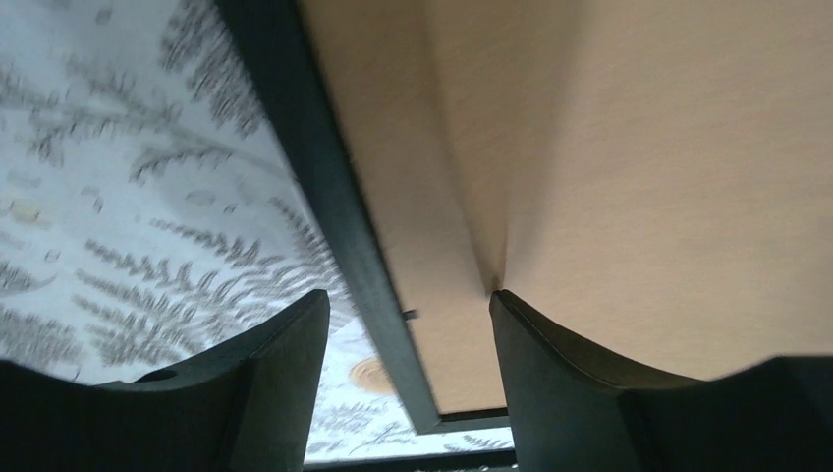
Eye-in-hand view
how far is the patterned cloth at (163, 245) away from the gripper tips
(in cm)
~9.1cm
